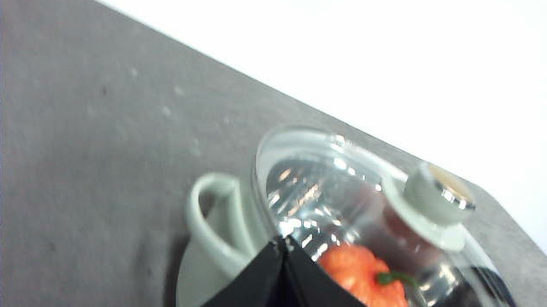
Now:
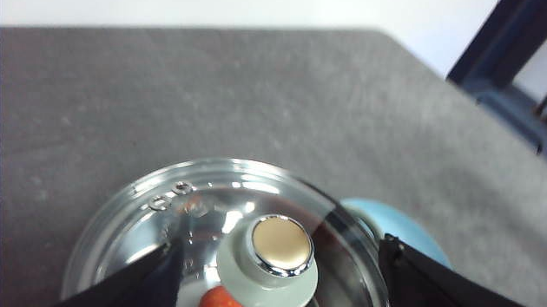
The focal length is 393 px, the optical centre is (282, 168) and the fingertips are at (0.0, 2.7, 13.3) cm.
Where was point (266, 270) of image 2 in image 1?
[439, 190]
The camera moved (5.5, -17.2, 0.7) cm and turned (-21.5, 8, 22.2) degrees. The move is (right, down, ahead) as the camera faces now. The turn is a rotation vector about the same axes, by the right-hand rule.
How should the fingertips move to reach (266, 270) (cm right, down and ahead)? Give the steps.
Same point in image 1: (439, 190)
Lens distortion: small
Corrected for the turn = (439, 190) rotated by (21.5, -8, -22.2) degrees = (356, -10)
Parallax in y = -10 − 270 = -280 px
Pixels from centre = -10 − 168 = -178 px
Depth = (focal length × move down − pixels from centre × move ahead) / parallax = (393 × (-17.2) − (-178) × 0.7) / (-280) = (-6759.6 − (-124.6)) / (-280) = -6635 / (-280) = 23.7 cm
Right of the camera = (x − centre x) × depth / focal length = (266 − 282) × 23.7 / 393 = -1.0 cm
Down from the camera = (y − centre y) × depth / focal length = (270 − 168) × 23.7 / 393 = 6.2 cm
From the fingertips = (right, down, depth) − fingertips = (-1.0, 6.2, 23.7) − (0.0, 2.7, 13.3) = (-1.0, 3.5, 10.4) cm
If I closed now, would that point be between the fingertips? no
